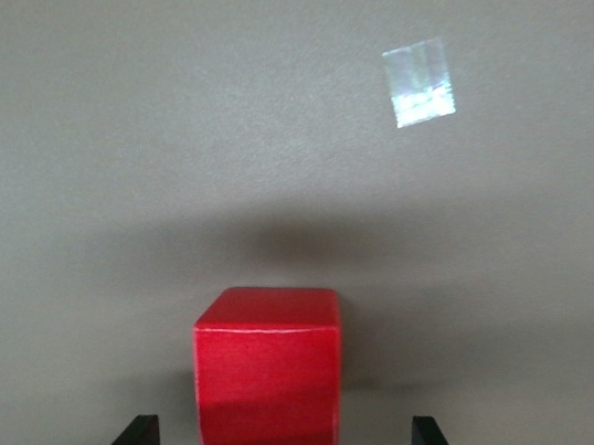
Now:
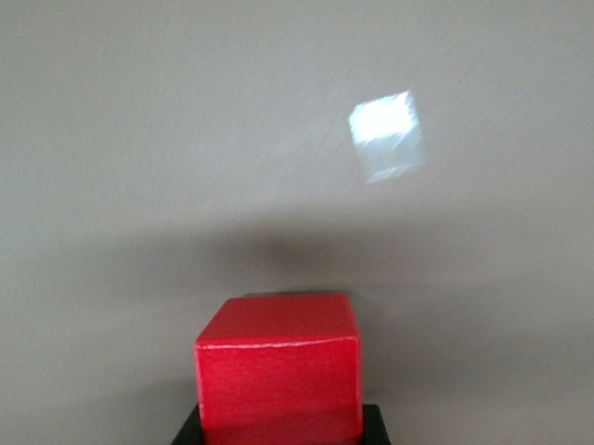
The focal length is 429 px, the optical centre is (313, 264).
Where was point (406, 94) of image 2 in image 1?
[437, 40]
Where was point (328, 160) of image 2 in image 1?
[354, 110]
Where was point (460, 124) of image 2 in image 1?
[493, 71]
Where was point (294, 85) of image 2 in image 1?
[319, 30]
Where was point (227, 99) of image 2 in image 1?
[250, 45]
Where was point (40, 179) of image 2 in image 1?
[55, 130]
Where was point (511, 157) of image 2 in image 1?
[546, 107]
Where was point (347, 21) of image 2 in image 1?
out of view
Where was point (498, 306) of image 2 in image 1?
[527, 264]
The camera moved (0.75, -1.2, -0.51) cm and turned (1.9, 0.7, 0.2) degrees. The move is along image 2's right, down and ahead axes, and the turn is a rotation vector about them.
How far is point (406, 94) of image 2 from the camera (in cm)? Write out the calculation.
In image 1: (437, 40)
Lens distortion: small
Without the rotation = (437, 40) rotated by (-1.9, -0.7, -0.2) degrees = (429, 58)
Disparity in y = 58 - 94 = -36 px
Pixels from centre = 58 - 264 = -206 px
Depth = (focal length × move down - pixels from centre × move ahead) / disparity = (429 × (-1.2) - (-206) × (-0.51)) / (-36) = (-514.8 - 105.06) / (-36) = -619.86 / (-36) = 17.2 cm
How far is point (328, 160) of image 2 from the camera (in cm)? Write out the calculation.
In image 1: (354, 110)
Lens distortion: small
Without the rotation = (354, 110) rotated by (-1.9, -0.7, -0.2) degrees = (348, 126)
Disparity in y = 126 - 160 = -34 px
Pixels from centre = 126 - 264 = -138 px
Depth = (focal length × move down - pixels from centre × move ahead) / disparity = (429 × (-1.2) - (-138) × (-0.51)) / (-34) = (-514.8 - 70.38) / (-34) = -585.18 / (-34) = 17.2 cm
